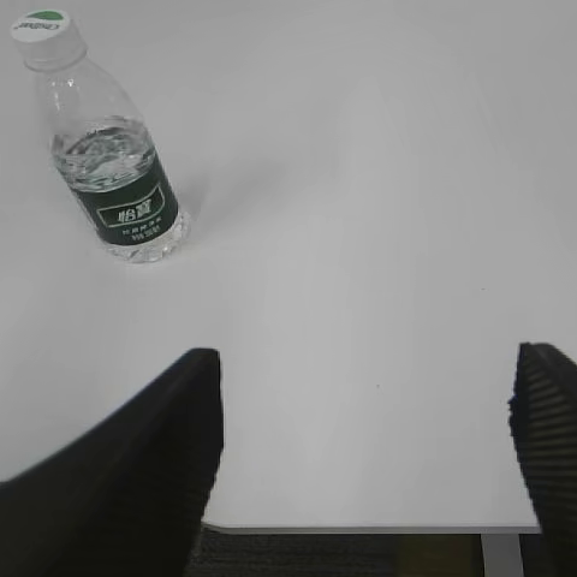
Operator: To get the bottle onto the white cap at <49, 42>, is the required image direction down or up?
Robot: up
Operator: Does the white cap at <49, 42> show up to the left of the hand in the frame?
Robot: yes
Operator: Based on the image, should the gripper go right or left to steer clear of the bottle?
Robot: right
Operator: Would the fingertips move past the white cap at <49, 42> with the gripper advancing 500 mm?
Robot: yes
